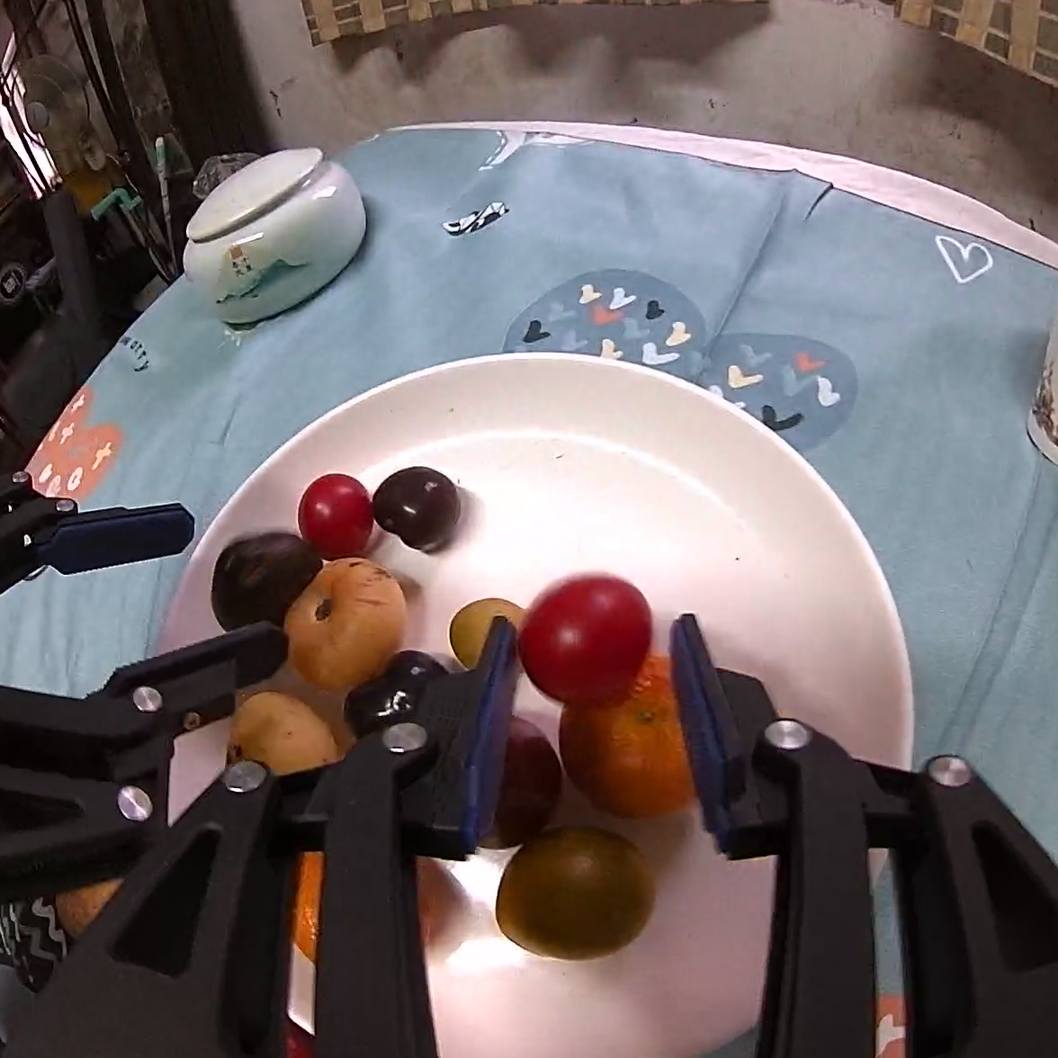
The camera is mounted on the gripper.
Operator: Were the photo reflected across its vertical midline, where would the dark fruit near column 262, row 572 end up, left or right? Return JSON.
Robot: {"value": "right"}
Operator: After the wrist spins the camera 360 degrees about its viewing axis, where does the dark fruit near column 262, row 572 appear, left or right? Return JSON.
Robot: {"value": "left"}
